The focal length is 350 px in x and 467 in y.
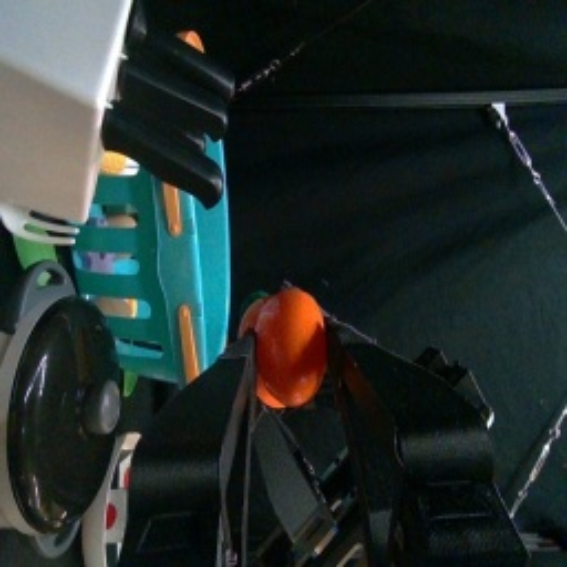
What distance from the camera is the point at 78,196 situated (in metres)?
0.160

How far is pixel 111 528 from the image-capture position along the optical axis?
0.337 meters

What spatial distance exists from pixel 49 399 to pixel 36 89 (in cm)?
13.5

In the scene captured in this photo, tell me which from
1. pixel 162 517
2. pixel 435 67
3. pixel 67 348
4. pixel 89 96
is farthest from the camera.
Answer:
pixel 435 67

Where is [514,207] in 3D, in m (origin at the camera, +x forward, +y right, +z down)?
(0.803, 0.538, -0.138)

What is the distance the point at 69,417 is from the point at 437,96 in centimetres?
80.2

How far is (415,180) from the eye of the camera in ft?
2.652

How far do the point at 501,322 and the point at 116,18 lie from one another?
89.8 cm

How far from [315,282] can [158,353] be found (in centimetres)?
53.1

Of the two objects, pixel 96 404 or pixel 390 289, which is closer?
pixel 96 404

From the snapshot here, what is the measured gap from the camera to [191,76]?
0.588ft

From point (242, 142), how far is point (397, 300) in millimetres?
453

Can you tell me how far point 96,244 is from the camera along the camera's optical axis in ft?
1.003

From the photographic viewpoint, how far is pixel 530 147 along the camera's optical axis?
2.571ft

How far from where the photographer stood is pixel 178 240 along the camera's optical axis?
0.283 m

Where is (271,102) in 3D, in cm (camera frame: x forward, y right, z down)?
(72.6, -2.7, -28.8)

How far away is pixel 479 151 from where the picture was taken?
2.611ft

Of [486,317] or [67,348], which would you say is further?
[486,317]

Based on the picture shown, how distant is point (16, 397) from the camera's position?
0.183 metres

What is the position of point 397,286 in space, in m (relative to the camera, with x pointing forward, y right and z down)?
(0.821, 0.268, 0.002)

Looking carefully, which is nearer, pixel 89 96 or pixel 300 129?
pixel 89 96

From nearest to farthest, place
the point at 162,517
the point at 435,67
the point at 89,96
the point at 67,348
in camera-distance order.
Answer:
1. the point at 162,517
2. the point at 89,96
3. the point at 67,348
4. the point at 435,67

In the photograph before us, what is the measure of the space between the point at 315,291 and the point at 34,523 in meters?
0.670
